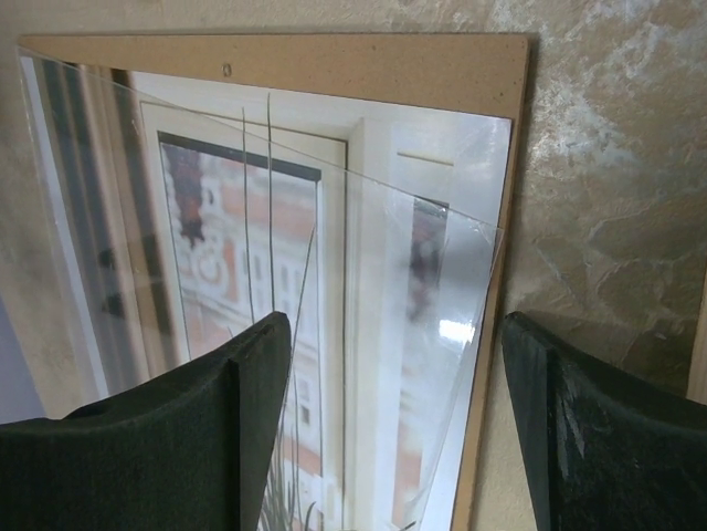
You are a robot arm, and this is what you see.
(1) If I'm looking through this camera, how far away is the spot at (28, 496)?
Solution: 0.053 m
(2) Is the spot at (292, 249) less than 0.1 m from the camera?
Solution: no
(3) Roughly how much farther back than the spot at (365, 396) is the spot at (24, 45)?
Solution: 0.098 m
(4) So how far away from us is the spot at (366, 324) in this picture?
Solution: 0.182 m
